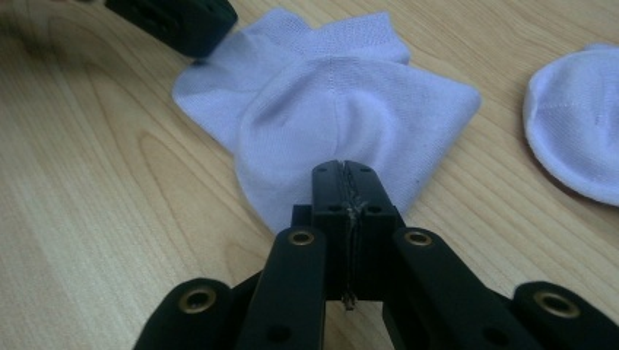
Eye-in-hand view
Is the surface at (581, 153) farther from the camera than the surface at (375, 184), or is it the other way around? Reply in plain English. Of the surface at (581, 153) and the surface at (375, 184), the one farther from the camera is the surface at (581, 153).
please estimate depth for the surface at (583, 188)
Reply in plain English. Along the camera's viewing axis, the surface at (583, 188) is 0.117 m out.
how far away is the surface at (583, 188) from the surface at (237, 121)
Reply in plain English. The vector from the surface at (237, 121) to the surface at (583, 188) has a length of 0.132 m.
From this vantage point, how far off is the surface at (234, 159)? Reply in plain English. The camera sees the surface at (234, 159) at a depth of 0.121 m.
